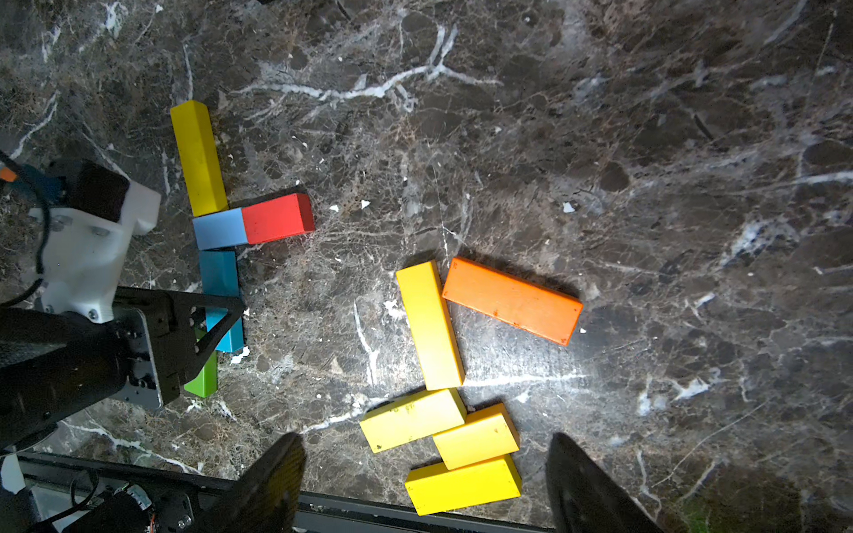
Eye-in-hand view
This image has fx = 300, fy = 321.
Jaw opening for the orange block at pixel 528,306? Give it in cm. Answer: Approximately 2.9 cm
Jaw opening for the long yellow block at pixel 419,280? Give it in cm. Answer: Approximately 3.1 cm
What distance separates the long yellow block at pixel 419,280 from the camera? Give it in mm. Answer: Approximately 218 mm
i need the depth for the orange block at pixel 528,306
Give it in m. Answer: Approximately 0.198 m
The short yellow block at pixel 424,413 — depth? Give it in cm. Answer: Approximately 23.3 cm
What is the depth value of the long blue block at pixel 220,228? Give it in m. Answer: Approximately 0.264 m
